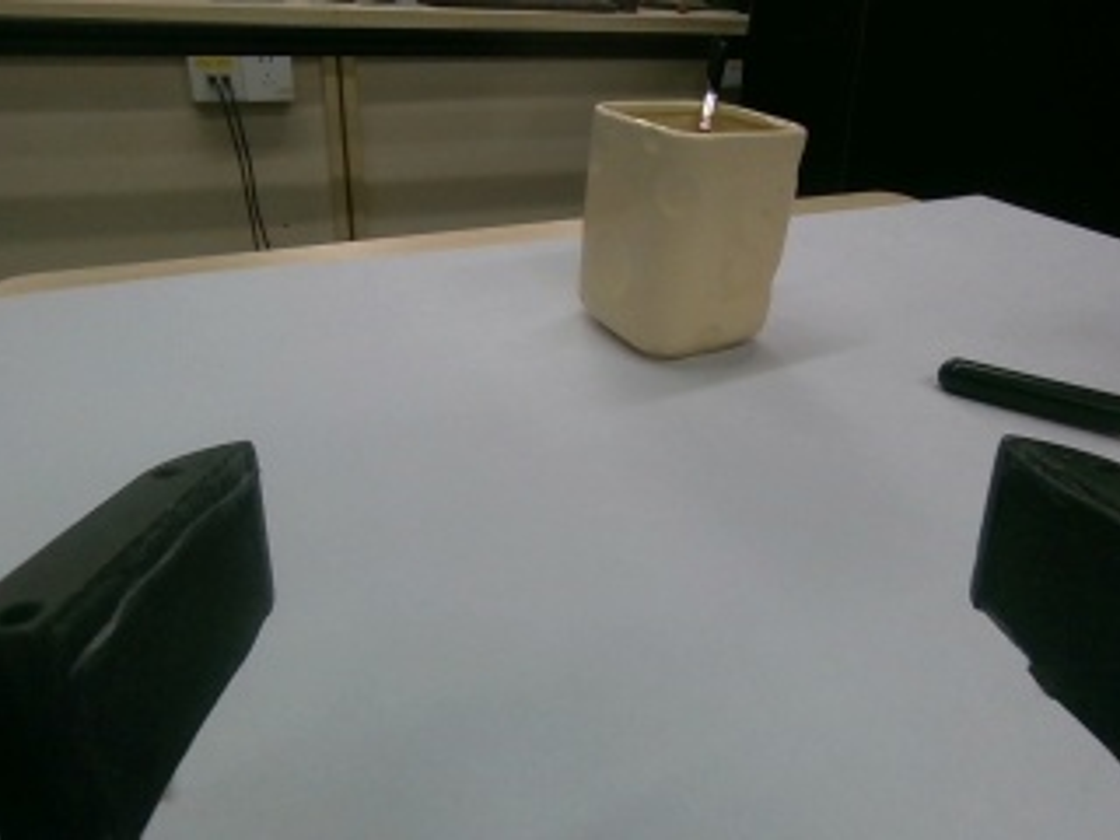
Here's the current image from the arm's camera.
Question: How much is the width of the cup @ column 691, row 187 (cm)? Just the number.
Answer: 9.4

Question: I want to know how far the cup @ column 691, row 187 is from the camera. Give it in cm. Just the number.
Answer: 32.6

